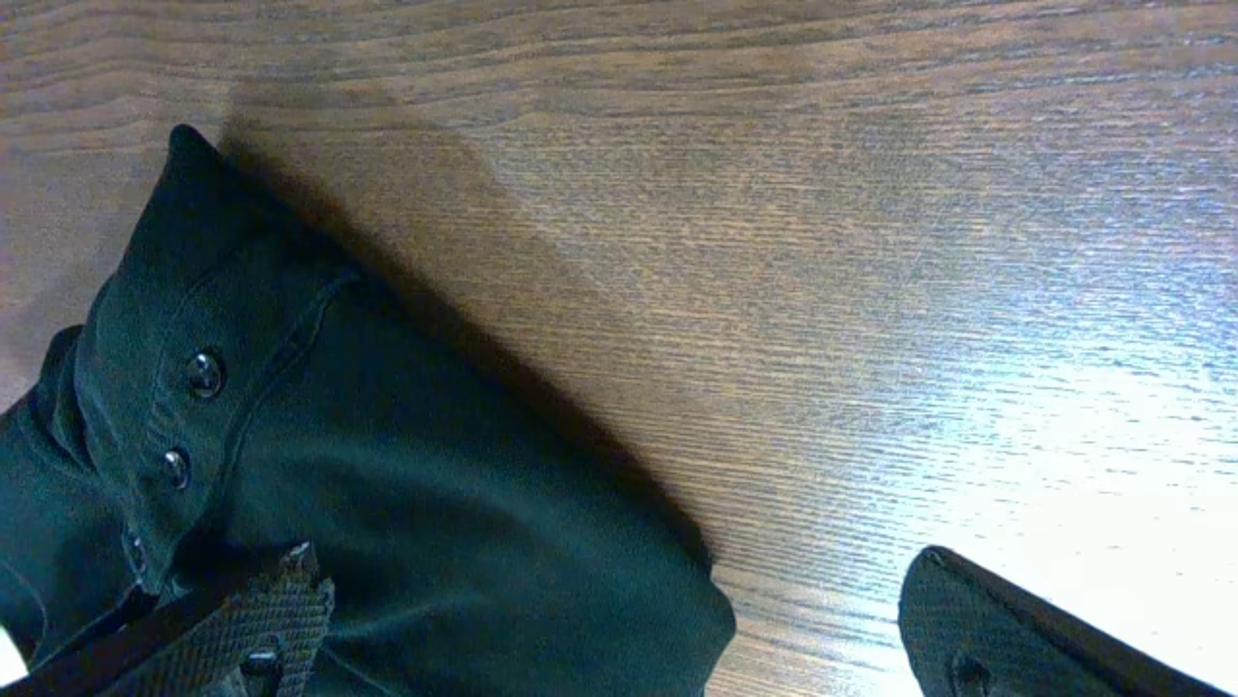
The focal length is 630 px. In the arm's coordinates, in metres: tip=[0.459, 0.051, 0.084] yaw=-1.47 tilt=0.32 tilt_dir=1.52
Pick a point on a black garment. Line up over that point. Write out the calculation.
Black garment: pixel (246, 419)
Spot straight below the gripper: (719, 355)
Gap right in the picture ≈ -0.120 m
Gap up in the picture ≈ -0.015 m
Picture right, in the arm's axes = (cos(yaw), sin(yaw)) = (cos(-1.47), sin(-1.47)) = (0.101, -0.995)
Picture up, in the arm's axes = (-sin(yaw), cos(yaw)) = (0.995, 0.101)
Move = gap right * picture right + gap up * picture up = -0.120 * (0.101, -0.995) + (-0.015) * (0.995, 0.101) = (-0.027, 0.118) m
Goal = tip + move = (0.459, 0.051) + (-0.027, 0.118) = (0.432, 0.169) m
Length of the move = sqrt((-0.027)^2 + 0.118^2) = 0.121 m
Lined up to begin with (within 0.02 m)? 0.121 >= 0.02, so no
